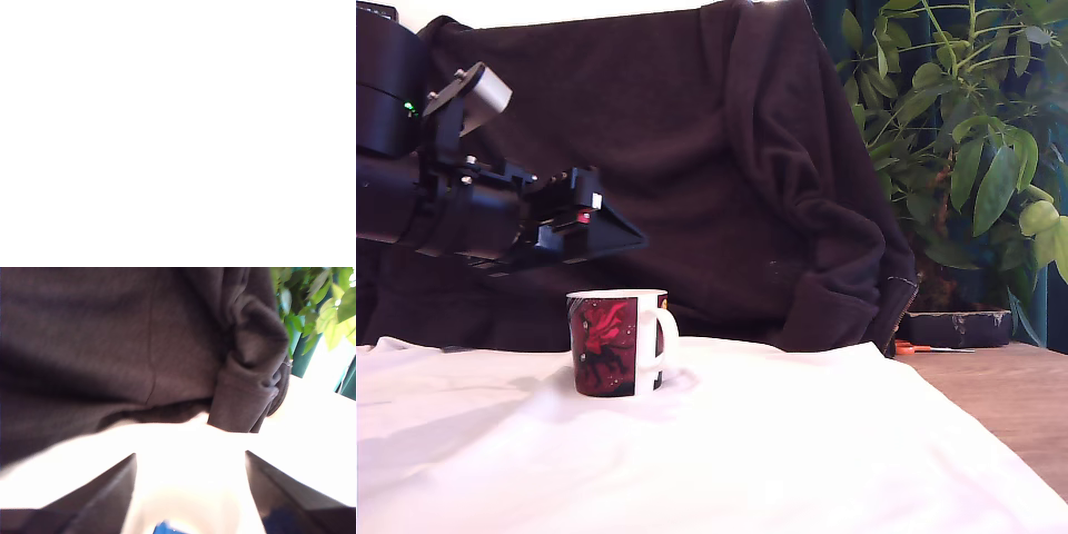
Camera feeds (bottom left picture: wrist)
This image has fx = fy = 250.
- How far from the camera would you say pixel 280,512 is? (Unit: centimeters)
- 9.2 centimeters
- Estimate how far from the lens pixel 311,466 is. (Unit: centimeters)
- 31.7 centimeters
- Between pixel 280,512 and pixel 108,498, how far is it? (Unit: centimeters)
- 6.3 centimeters
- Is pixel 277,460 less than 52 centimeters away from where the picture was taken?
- yep
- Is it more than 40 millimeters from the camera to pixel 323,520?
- yep
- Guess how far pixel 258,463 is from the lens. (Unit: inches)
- 4.4 inches
